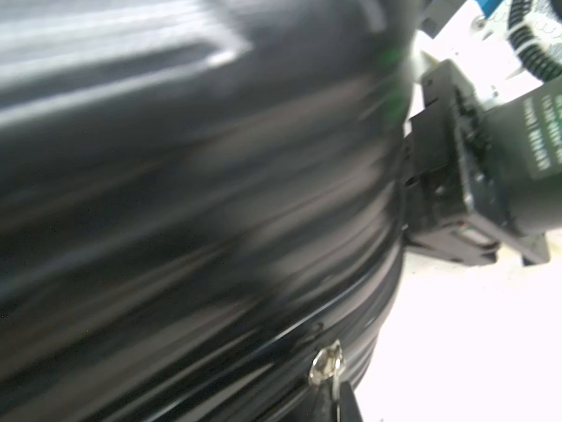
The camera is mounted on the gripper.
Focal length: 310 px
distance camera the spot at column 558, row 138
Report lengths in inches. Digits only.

3.8

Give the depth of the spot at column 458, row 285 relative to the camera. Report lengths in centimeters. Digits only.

22.6

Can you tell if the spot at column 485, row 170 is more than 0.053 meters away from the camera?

Yes.

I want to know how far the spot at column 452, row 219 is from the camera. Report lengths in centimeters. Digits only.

9.9

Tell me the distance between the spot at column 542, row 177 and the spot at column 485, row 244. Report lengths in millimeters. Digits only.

31

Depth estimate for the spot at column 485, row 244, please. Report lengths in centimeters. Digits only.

11.7

